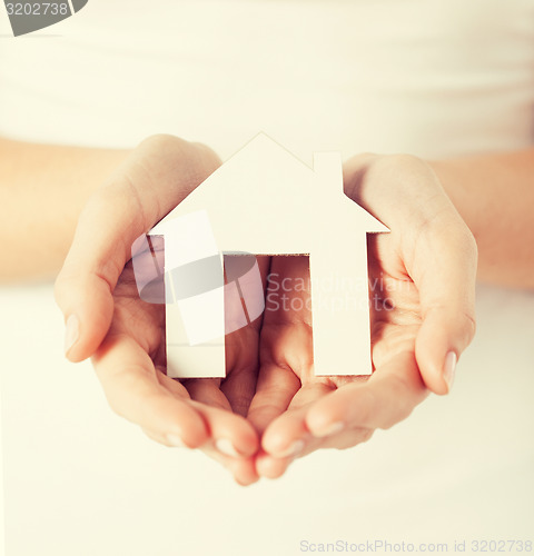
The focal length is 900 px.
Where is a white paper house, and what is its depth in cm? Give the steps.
Location: (272, 227)
Edges: (223, 376), (280, 147)
Span in pixels = sqrt((280 - 223)^2 + (376 - 147)^2) = 236 px
Real span: about 9.5 cm
Distance = focal length * real span / span in pixels = 900 * 9.5 / 236 = 36.2 cm
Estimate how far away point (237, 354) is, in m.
0.380
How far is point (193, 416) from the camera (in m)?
0.293
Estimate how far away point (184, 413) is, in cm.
29.3
